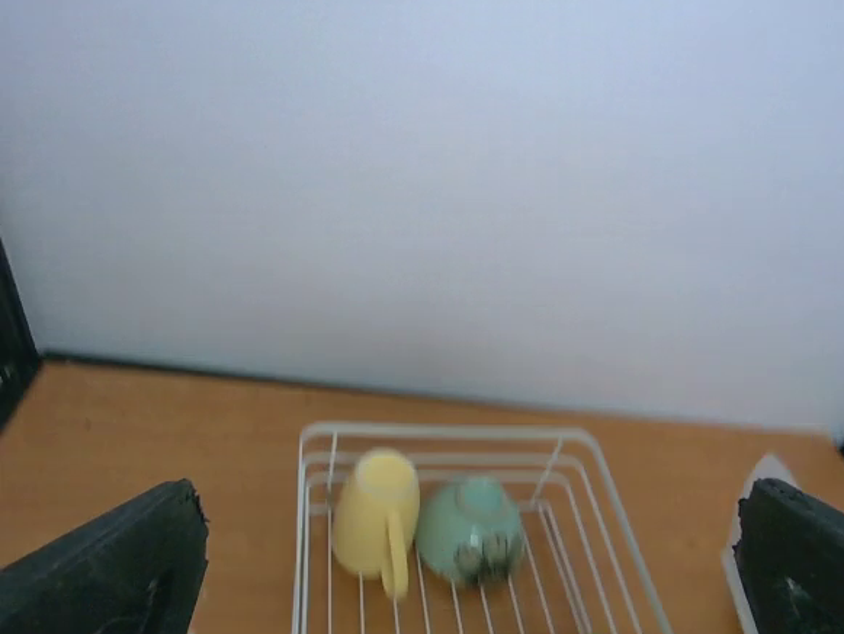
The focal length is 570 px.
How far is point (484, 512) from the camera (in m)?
0.566
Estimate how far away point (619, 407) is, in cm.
81.6
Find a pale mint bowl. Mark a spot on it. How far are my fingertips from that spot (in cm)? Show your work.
Where the fingertips would meet: at (468, 516), depth ≈ 9.5 cm
Pale mint bowl: at (471, 531), depth ≈ 55.3 cm
Ahead = object depth − fingertip depth = 55.3 − 9.5 = 45.8 cm
Right of the fingertips ≈ 1.0 cm
Down from the fingertips ≈ 18.2 cm
Total distance = √(ahead² + right² + down²) = √(45.8² + 1.0² + 18.2²) = 49.3 cm
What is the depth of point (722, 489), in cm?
75.8
